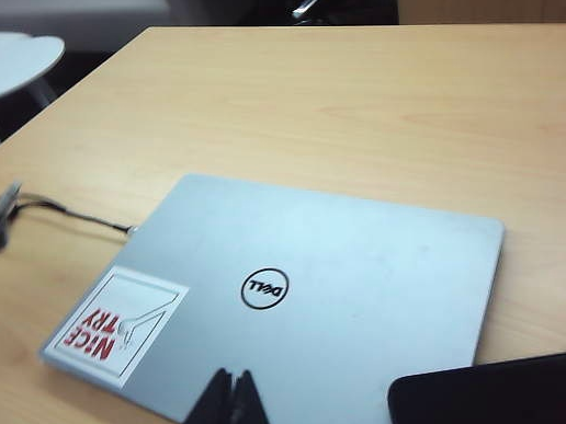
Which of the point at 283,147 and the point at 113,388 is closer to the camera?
the point at 113,388

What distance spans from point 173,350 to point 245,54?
0.527m

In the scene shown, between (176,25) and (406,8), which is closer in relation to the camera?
(406,8)

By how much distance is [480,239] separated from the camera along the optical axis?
38.7 cm

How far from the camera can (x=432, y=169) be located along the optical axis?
48.7 centimetres

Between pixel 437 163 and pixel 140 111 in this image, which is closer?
pixel 437 163

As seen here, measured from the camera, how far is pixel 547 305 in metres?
0.359

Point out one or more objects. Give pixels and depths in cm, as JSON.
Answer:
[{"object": "white sticker", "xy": [115, 328], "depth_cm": 41.1}]

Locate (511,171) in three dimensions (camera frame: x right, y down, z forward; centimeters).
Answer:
(21.0, -3.7, 46.0)

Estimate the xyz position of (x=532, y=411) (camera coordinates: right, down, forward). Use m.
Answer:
(0.143, 0.114, 0.290)

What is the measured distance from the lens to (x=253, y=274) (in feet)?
1.364

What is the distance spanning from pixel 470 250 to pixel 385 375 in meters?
0.120

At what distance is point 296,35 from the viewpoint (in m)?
0.777

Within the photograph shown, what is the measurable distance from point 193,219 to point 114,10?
2.055 meters

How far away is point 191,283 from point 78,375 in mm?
109

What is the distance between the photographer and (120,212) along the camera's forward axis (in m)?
0.555

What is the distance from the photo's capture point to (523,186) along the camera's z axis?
443 millimetres

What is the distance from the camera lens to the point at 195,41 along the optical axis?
0.858 metres
